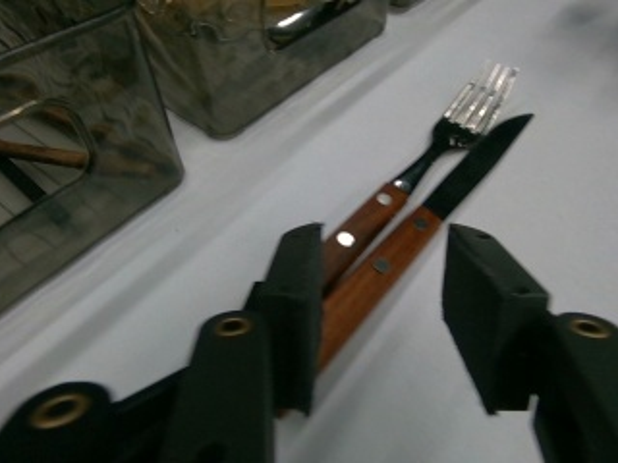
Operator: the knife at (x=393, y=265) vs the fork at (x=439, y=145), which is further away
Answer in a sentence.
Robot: That would be the fork.
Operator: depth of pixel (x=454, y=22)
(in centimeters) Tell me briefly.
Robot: Estimated at 28.7 centimeters.
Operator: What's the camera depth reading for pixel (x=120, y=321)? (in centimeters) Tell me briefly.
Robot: Looks like 15.3 centimeters.
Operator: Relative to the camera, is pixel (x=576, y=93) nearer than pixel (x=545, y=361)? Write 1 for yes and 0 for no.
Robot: 0
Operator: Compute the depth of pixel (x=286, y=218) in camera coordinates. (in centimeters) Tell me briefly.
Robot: About 18.0 centimeters from the camera.
